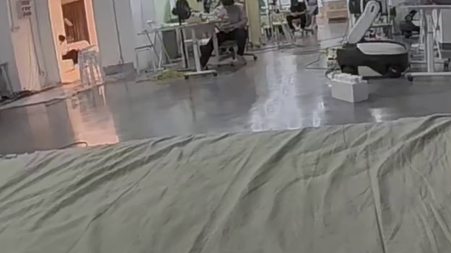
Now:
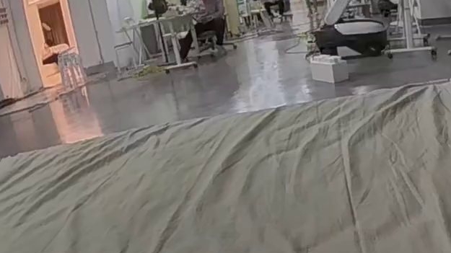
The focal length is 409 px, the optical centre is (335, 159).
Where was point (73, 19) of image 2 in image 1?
[96, 17]
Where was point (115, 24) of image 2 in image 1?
[137, 26]
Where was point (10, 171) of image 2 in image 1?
[27, 169]
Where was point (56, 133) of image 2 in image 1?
[71, 130]
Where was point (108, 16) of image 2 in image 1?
[131, 17]
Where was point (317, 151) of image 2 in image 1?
[345, 179]
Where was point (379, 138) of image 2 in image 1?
[408, 170]
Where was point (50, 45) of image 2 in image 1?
[71, 40]
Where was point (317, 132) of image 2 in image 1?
[344, 158]
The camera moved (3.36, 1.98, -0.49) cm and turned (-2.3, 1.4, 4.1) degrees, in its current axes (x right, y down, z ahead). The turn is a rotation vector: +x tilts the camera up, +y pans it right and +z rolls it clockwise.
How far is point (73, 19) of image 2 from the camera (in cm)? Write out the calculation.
Match in image 1: (96, 17)
Lens distortion: too large to triangulate
Depth by eye ≈ 574.6 cm
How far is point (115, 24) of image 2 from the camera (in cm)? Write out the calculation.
Match in image 1: (137, 26)
Lens distortion: too large to triangulate
Depth by eye ≈ 585.3 cm
